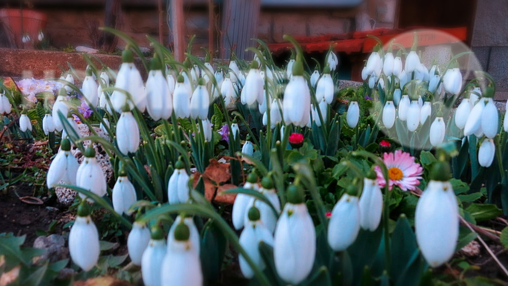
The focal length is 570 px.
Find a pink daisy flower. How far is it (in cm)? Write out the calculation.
Pixel: (400, 171)
Edge pixels: (376, 165), (421, 177)
Span in the image = sqrt((421 - 376)^2 + (177 - 165)^2) = 47 px
Real span: about 4.1 cm
Distance = focal length * real span / span in the image = 570 * 4.1 / 47 = 49.7 cm
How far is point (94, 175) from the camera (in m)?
0.42
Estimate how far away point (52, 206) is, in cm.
57.8
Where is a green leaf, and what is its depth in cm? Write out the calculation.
Pixel: (483, 211)
Edge pixels: (465, 209), (502, 213)
Span in the image = sqrt((502 - 465)^2 + (213 - 209)^2) = 37 px
Real span: about 3.2 cm
Distance = focal length * real span / span in the image = 570 * 3.2 / 37 = 49.3 cm
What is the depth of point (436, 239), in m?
0.31
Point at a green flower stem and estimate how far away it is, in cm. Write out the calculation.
Pixel: (385, 204)
Edge pixels: (371, 153), (389, 272)
Span in the image = sqrt((389 - 371)^2 + (272 - 153)^2) = 120 px
Real span: about 7.7 cm
Distance = focal length * real span / span in the image = 570 * 7.7 / 120 = 36.6 cm
